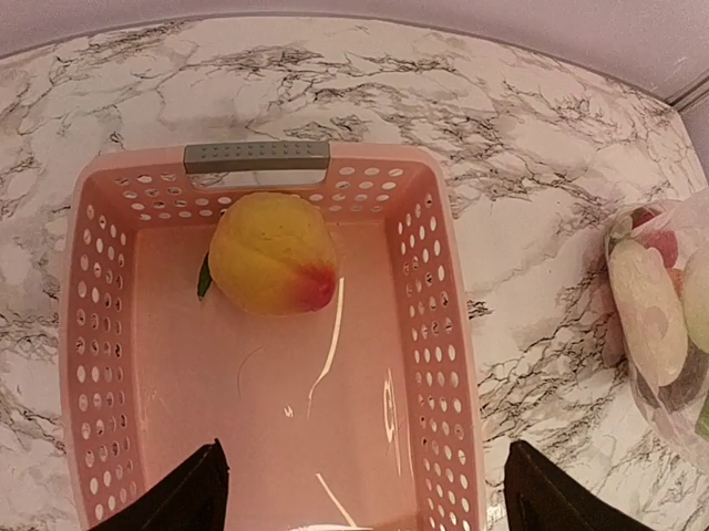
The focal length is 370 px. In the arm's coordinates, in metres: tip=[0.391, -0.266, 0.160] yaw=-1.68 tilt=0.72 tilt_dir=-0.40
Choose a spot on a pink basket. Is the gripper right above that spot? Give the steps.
Pink basket: pixel (340, 408)
Going straight down, the gripper lands at: (312, 409)
Offset right in the picture ≈ 0.019 m
Offset up in the picture ≈ 0.000 m
Picture right, in the arm's axes = (cos(yaw), sin(yaw)) = (cos(-1.68), sin(-1.68)) = (-0.109, -0.994)
Picture up, in the arm's axes = (-sin(yaw), cos(yaw)) = (0.994, -0.109)
Move = offset right * picture right + offset up * picture up = 0.019 * (-0.109, -0.994) + 0.000 * (0.994, -0.109) = (-0.002, -0.019) m
Goal = tip + move = (0.391, -0.266) + (-0.002, -0.019) = (0.389, -0.285) m
Distance to move = sqrt((-0.002)^2 + (-0.019)^2) = 0.019 m
Lined up (within 0.02 m)? 0.019 < 0.02, so yes
